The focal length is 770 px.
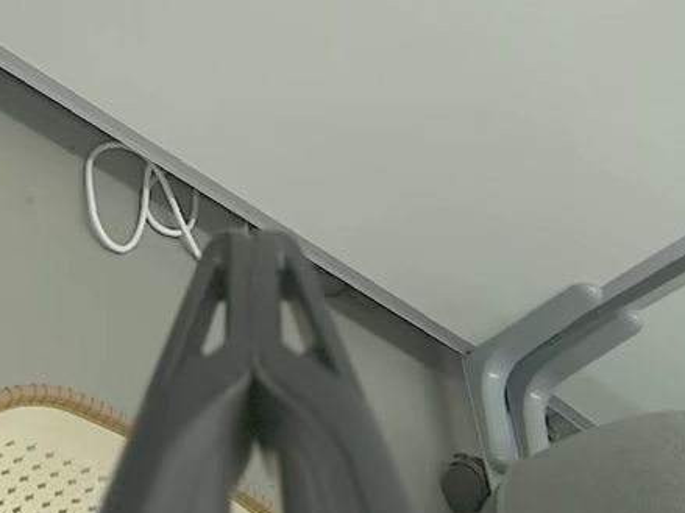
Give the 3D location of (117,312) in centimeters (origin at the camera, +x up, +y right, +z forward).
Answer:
(-5.2, -21.0, 70.2)

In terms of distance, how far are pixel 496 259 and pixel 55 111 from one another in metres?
0.510

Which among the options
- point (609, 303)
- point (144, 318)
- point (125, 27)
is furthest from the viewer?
point (609, 303)

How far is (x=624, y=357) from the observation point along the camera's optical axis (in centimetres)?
99.0

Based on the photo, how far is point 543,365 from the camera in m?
0.987

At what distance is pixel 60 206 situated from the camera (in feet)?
2.375

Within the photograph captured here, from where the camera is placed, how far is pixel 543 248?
852 mm

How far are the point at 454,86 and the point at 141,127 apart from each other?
11.99 inches

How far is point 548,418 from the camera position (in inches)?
41.70

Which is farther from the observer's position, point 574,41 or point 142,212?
point 142,212

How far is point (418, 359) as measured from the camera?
101.4 cm

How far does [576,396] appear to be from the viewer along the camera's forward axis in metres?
1.045

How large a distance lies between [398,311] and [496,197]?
0.644 feet

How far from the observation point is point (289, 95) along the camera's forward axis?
713 mm

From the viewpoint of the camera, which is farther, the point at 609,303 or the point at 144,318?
the point at 609,303

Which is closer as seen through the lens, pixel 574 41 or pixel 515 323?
pixel 574 41

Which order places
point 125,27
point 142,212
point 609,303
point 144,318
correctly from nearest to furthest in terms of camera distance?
point 125,27 → point 144,318 → point 142,212 → point 609,303

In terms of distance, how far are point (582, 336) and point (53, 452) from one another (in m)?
0.684

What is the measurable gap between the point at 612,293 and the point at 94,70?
61.8cm

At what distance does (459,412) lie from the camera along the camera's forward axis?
1.009 meters

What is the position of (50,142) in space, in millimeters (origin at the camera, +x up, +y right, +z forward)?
(119, -304, 764)

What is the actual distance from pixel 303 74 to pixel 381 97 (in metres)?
0.077

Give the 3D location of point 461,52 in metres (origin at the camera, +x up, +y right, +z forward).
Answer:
(0.184, 0.105, 0.684)
